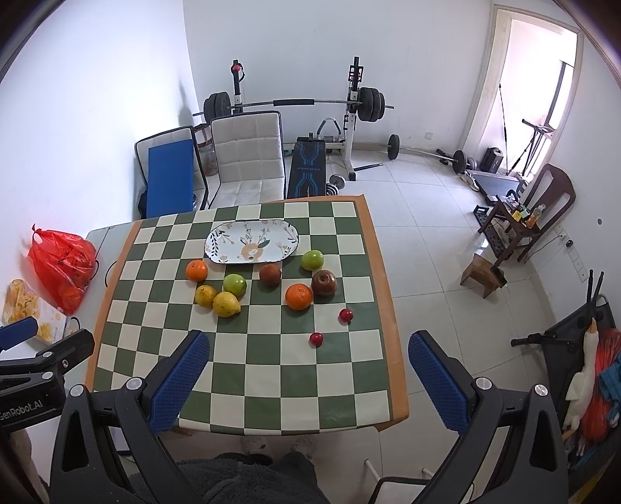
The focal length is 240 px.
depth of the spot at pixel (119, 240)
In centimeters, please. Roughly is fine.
70 cm
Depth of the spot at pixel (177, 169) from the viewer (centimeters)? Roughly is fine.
109 cm
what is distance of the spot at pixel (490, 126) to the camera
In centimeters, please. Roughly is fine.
187 cm
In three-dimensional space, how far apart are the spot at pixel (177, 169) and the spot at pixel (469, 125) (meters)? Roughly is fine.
2.93 m
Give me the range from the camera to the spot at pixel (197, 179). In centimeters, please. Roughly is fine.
127 cm
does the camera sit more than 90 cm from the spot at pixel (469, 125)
Yes
